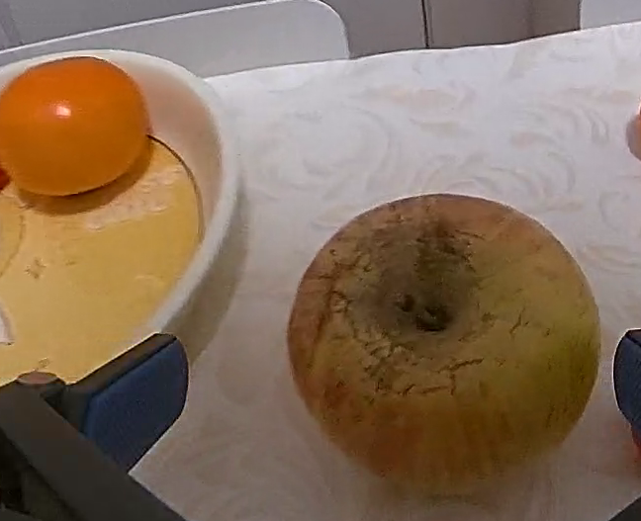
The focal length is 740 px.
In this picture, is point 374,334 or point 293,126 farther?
point 293,126

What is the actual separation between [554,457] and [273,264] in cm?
11.2

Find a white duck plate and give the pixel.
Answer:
(213, 182)

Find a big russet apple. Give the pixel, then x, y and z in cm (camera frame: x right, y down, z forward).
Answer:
(441, 341), at (2.4, 1.6, 14.6)

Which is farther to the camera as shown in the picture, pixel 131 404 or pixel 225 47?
pixel 225 47

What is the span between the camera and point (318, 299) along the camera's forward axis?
0.160 m

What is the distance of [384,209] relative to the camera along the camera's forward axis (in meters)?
0.167

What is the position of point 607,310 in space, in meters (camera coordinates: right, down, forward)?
(0.086, 0.017, 0.210)

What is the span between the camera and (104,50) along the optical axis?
11.64 inches

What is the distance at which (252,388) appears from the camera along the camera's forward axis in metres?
0.216

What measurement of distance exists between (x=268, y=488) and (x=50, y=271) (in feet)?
0.389

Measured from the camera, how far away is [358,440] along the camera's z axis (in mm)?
152

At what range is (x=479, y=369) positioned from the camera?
0.142 m

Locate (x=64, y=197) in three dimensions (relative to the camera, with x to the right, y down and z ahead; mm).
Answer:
(-102, -23, 280)

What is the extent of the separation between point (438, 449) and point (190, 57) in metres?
0.221

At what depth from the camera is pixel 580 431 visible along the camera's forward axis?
0.610ft

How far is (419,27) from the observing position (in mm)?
1252

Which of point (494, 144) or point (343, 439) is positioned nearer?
point (343, 439)

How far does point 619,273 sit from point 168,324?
13.7 centimetres
